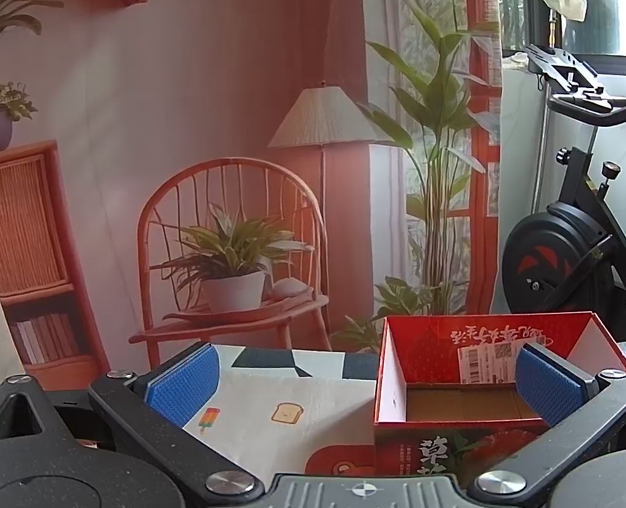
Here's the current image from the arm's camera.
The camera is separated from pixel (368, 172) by 102.3 centimetres.
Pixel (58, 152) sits 78.3 centimetres from the camera.
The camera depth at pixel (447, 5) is 94.8 centimetres.
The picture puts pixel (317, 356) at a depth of 80.3 centimetres.
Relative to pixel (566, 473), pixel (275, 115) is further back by 85.3 centimetres.
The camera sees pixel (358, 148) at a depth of 99.6 centimetres.
